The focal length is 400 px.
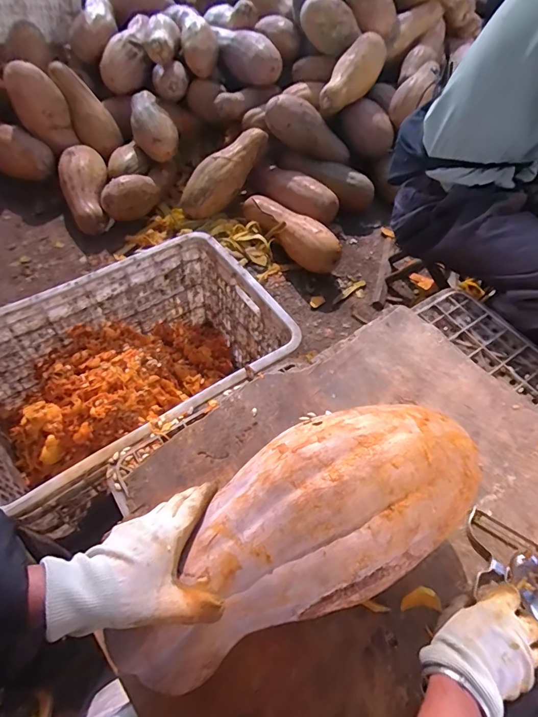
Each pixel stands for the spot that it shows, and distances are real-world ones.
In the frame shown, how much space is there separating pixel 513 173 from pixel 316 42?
85.2cm

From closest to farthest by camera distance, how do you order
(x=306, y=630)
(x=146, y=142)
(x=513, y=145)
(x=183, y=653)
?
(x=183, y=653), (x=306, y=630), (x=513, y=145), (x=146, y=142)

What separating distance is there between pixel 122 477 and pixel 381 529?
349mm

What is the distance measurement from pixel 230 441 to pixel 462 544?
1.041 ft

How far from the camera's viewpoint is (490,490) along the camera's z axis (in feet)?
1.755

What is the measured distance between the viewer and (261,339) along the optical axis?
81.7 centimetres

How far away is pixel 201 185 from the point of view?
1.126 metres

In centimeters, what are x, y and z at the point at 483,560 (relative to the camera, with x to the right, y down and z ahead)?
(25.8, 24.3, 48.4)

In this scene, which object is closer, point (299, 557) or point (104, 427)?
point (299, 557)

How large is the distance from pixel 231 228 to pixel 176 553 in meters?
1.007

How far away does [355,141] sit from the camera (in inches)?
49.96

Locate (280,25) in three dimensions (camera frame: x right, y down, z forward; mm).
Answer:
(39, -1085, 1314)

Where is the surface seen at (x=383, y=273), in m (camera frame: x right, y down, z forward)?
(0.327, -0.244, 1.156)

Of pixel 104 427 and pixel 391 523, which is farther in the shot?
pixel 104 427

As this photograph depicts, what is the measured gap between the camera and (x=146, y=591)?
0.318 metres

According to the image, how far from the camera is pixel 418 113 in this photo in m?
0.832

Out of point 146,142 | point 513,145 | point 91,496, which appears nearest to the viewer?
point 91,496

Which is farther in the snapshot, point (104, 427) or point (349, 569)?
point (104, 427)

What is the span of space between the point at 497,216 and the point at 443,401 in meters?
0.357

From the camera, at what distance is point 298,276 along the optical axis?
3.777 ft

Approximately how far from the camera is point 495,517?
1.691 feet

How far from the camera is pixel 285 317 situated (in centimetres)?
70.2

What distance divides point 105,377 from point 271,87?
1.070 m
